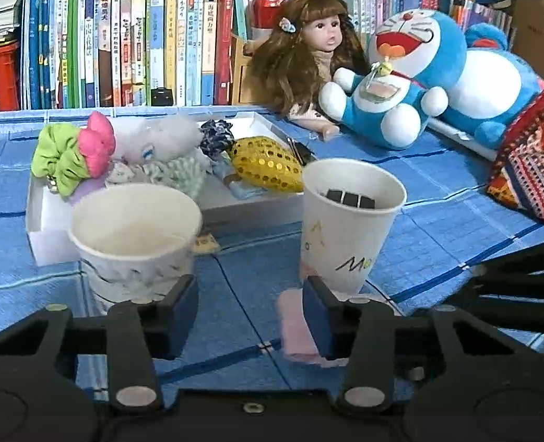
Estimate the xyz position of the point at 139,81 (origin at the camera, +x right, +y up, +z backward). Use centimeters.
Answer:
(-22.6, 23.8, -61.1)

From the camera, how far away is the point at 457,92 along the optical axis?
0.550m

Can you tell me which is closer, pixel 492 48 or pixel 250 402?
pixel 250 402

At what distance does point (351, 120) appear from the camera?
57.5 cm

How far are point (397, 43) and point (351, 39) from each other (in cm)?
11.6

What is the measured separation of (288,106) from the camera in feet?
1.993

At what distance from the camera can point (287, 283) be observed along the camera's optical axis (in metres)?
0.306

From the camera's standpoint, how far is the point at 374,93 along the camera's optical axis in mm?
531

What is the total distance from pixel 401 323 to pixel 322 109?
1.783 feet

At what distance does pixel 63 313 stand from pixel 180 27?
62.8 cm

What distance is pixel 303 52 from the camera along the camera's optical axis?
0.582 meters

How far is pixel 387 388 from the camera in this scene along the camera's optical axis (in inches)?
2.52

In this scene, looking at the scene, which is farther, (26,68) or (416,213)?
(26,68)

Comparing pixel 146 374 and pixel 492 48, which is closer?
pixel 146 374

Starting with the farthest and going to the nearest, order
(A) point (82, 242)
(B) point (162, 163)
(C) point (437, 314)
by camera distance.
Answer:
(B) point (162, 163) > (A) point (82, 242) > (C) point (437, 314)

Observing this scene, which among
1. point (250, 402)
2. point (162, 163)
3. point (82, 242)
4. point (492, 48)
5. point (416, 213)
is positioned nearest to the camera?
point (250, 402)

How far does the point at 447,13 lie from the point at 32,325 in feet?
3.169

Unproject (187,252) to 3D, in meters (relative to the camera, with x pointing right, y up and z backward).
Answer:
(-0.044, -0.017, -0.200)

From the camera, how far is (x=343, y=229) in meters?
0.254

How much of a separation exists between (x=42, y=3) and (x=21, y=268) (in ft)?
1.372

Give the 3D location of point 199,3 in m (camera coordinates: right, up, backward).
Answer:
(-0.120, 0.367, -0.580)

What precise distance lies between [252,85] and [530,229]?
1.636ft

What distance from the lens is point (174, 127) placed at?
354 mm
